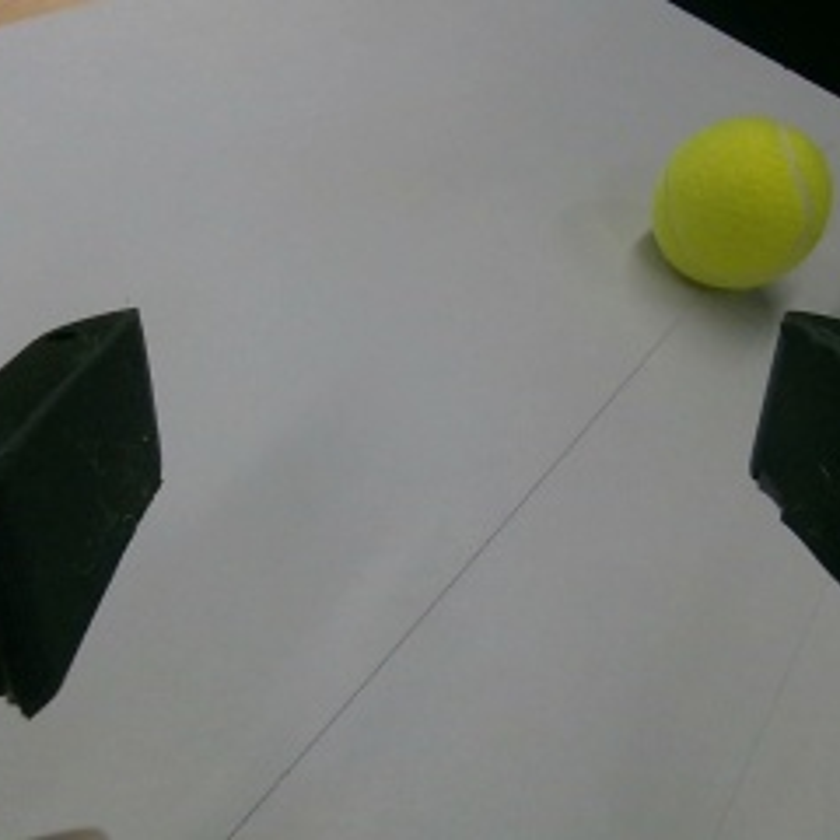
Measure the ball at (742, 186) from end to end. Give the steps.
Physical size ≈ 6.5 cm
Edge pixels: (742, 117), (742, 288)
Size in the image = 288 - 117 = 171 px
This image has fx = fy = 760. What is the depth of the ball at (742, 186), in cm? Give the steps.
Depth = focal length * physical size / size in the image = 760 * 6.5 / 171 = 28.9 cm
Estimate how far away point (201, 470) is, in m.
0.22
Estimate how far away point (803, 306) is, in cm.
33.8
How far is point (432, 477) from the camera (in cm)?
23.8
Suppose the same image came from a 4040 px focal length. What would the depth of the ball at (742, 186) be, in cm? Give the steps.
Depth = focal length * physical size / size in the image = 4040 * 6.5 / 171 = 153.6 cm
